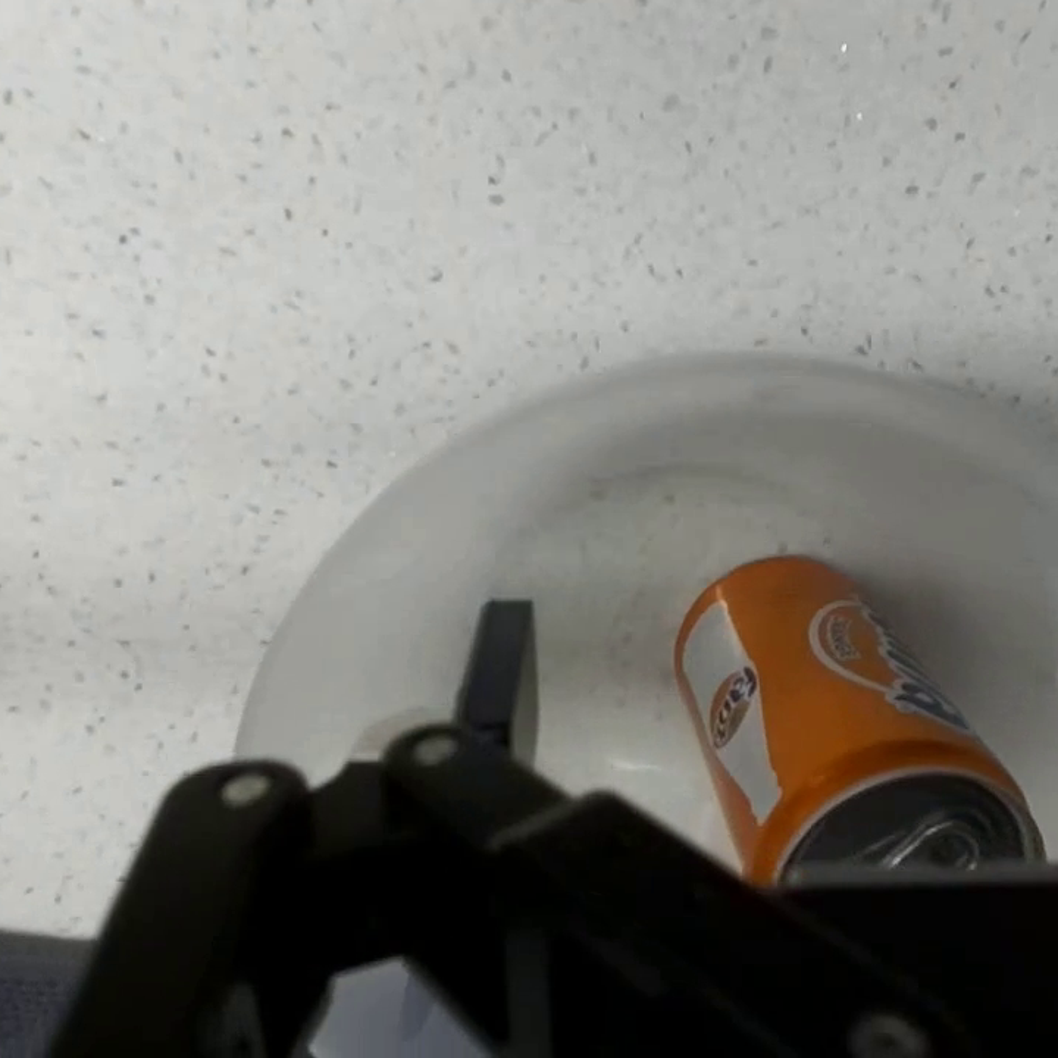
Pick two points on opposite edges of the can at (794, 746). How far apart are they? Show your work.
Actual size ~ 5.2 cm
Edges: (711, 776), (941, 694)
Apparent size = sqrt((941 - 711)**2 + (776 - 694)**2) = 244 px
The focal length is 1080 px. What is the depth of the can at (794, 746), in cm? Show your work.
Distance from the camera = focal length * actual size / apparent size = 1080 * 5.2 / 244 = 23.0 cm
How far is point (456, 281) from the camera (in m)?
0.26
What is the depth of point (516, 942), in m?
0.10
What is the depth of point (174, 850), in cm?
9.9
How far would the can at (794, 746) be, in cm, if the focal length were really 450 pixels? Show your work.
Distance from the camera = focal length * actual size / apparent size = 450 * 5.2 / 244 = 9.6 cm
